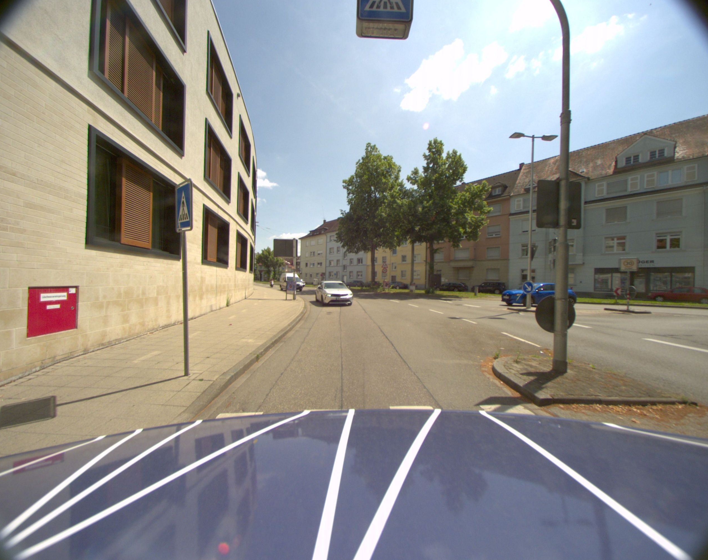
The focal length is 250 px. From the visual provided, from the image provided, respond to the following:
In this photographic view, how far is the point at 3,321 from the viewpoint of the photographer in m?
3.29

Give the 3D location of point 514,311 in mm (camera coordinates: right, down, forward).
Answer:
(7739, 1532, 12313)

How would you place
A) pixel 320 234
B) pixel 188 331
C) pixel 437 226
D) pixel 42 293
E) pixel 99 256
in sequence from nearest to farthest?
pixel 42 293 < pixel 99 256 < pixel 188 331 < pixel 437 226 < pixel 320 234

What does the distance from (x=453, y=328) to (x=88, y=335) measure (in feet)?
28.9

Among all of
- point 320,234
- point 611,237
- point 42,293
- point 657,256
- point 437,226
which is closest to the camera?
point 42,293

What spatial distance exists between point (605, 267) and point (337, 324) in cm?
3459

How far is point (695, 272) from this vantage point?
78.7 feet

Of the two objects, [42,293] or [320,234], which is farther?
[320,234]

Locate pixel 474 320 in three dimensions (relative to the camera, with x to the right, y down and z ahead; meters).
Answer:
(4.73, 1.60, 9.98)

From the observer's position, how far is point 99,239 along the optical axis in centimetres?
525

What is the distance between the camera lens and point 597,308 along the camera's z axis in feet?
47.1

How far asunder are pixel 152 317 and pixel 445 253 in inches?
1635

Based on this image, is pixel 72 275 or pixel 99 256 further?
pixel 99 256

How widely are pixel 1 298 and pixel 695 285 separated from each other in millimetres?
38096

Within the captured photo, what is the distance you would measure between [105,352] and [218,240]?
289 inches

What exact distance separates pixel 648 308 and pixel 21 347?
2409cm

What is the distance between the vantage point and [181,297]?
7.54 metres

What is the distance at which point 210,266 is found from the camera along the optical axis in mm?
9536

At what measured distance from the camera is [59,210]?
3960 mm

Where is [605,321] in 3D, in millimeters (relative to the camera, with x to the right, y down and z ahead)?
(9730, 1616, 9868)

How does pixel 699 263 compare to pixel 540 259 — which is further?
pixel 540 259

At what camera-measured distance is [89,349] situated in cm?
452

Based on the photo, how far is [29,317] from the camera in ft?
11.8
